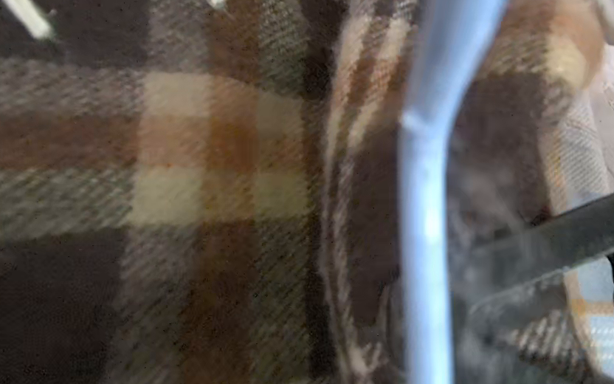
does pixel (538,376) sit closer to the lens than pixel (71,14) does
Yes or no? yes
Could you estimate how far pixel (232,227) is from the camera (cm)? Roughly 13.2 cm.
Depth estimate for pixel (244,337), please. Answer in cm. Approximately 12.8 cm.
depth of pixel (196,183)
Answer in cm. Maybe 13.2 cm.
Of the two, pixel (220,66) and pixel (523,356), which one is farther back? Pixel (220,66), by depth.
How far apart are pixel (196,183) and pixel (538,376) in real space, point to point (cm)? Close to 8.9 cm.
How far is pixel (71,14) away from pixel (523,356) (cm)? Around 12.0 cm.
